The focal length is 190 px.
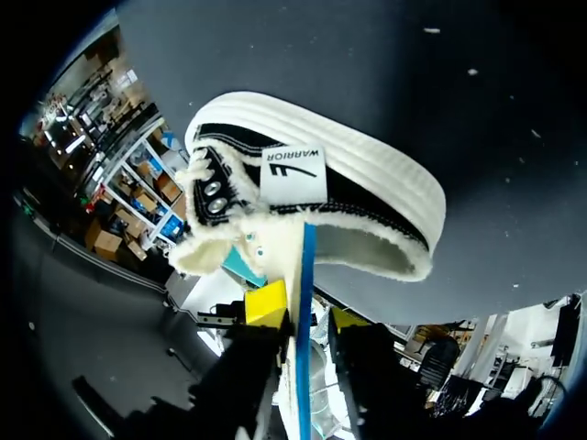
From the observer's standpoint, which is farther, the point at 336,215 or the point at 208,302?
the point at 208,302

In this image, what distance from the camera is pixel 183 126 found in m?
0.26

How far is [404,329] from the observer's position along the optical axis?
116.0 centimetres

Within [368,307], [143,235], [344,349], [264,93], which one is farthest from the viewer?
[143,235]

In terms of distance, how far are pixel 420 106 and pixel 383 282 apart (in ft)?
0.88

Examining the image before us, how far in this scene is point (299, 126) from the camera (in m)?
0.10

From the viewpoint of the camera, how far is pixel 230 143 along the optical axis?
119 mm

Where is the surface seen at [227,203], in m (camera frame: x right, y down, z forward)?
(-0.042, -0.017, 0.096)

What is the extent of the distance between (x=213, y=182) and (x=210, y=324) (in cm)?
14.5

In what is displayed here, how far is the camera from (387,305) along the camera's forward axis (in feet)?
1.24

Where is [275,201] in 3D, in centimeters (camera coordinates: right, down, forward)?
(-1.5, -1.6, 9.5)

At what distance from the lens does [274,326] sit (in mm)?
75

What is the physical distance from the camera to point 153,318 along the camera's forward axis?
2913mm

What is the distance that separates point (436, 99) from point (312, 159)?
7.2 cm

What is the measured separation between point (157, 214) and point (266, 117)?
3.15m

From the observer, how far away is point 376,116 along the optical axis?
0.283 feet

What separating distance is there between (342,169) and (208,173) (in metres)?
0.09

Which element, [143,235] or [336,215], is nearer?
[336,215]

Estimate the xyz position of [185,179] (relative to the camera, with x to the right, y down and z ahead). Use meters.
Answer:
(-0.088, -0.040, 0.118)

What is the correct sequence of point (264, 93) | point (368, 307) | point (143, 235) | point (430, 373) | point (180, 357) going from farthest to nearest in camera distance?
point (180, 357) > point (143, 235) > point (430, 373) > point (368, 307) > point (264, 93)

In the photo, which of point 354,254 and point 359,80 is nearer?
point 359,80

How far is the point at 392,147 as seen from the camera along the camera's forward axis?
0.10 m

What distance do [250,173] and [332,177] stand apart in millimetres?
48
